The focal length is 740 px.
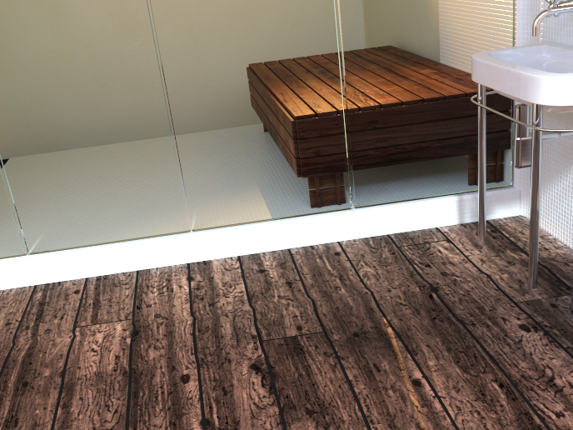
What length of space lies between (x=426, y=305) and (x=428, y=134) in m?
0.82

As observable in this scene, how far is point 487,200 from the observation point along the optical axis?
317cm

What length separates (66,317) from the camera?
2689 mm

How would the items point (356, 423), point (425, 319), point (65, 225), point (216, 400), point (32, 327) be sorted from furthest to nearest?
1. point (65, 225)
2. point (32, 327)
3. point (425, 319)
4. point (216, 400)
5. point (356, 423)

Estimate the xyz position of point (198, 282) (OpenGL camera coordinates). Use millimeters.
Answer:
(-345, -263, -2873)

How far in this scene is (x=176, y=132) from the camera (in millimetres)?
2872

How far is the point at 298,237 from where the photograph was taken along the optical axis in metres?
3.09

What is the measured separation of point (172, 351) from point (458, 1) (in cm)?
169

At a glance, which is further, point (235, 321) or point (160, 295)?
point (160, 295)

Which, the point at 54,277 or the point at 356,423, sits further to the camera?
the point at 54,277

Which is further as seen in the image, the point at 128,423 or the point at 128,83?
the point at 128,83

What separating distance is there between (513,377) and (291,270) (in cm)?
104

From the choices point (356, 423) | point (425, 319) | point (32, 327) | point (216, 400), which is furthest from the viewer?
point (32, 327)

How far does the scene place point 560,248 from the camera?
2.86 m

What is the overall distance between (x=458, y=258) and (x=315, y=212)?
0.61 metres

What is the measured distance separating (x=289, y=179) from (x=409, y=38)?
715mm

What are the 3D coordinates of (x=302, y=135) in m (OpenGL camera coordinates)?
(0.06, 0.32, -2.96)

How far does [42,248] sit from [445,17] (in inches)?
72.4

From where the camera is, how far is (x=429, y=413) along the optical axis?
1.96 metres

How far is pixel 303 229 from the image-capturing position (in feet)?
10.1

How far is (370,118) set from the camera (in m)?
2.98

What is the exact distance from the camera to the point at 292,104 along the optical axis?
9.54 feet

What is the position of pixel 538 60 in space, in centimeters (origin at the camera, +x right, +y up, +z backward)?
(88, 54, -268)
